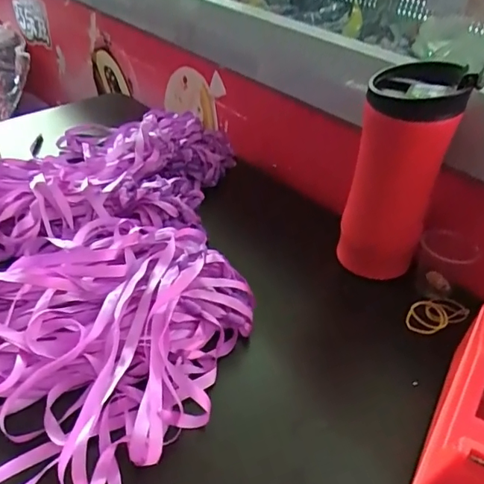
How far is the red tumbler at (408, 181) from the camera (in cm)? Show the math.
Edges: (441, 61), (353, 274)
Actual size ~ 20.6 cm
Size in pixels = sqrt((441 - 353)**2 + (274 - 61)**2) = 230 px
Focal length ~ 500 px
Distance from the camera = focal length * actual size / size in pixels = 500 * 20.6 / 230 = 44.8 cm
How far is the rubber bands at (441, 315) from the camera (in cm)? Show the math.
Edges: (405, 317), (468, 315)
Actual size ~ 5.8 cm
Size in pixels = sqrt((468 - 405)**2 + (317 - 315)**2) = 63 px
Distance from the camera = focal length * actual size / size in pixels = 500 * 5.8 / 63 = 46.0 cm
